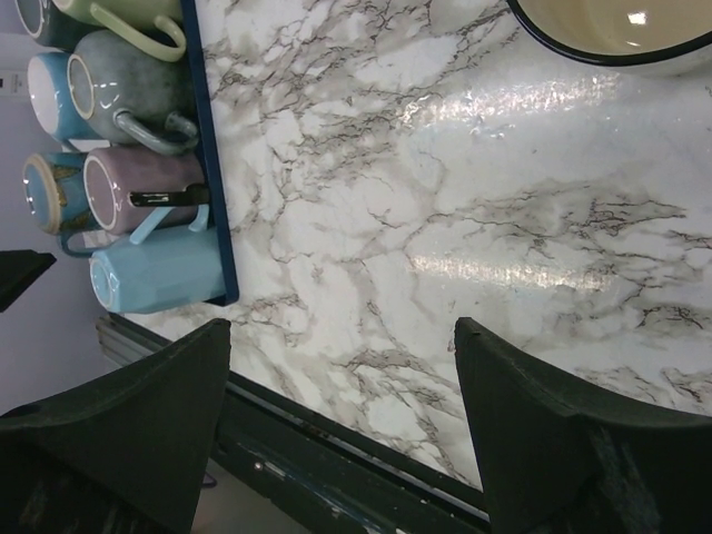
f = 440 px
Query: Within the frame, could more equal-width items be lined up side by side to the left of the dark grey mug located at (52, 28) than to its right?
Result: no
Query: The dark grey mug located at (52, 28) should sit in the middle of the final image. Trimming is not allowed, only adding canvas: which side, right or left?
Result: left
